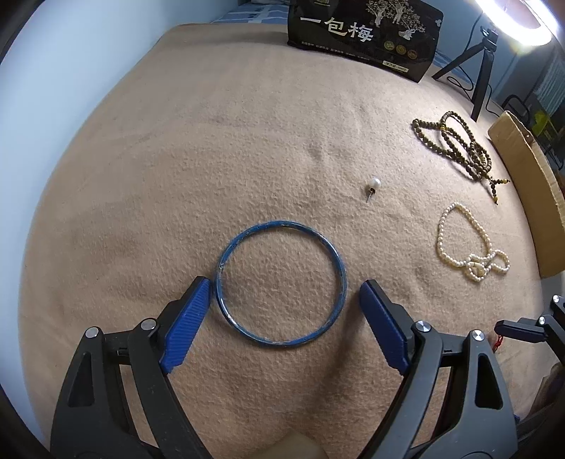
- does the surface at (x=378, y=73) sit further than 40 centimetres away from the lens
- Nope
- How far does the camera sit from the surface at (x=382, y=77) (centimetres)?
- Around 23.5 centimetres.
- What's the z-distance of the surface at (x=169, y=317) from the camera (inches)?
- Approximately 2.8 inches.
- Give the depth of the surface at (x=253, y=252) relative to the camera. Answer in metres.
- Close to 0.118 metres.
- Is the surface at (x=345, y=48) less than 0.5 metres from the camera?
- Yep
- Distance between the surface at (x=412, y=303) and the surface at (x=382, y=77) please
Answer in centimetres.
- Estimated: 29.1 centimetres.
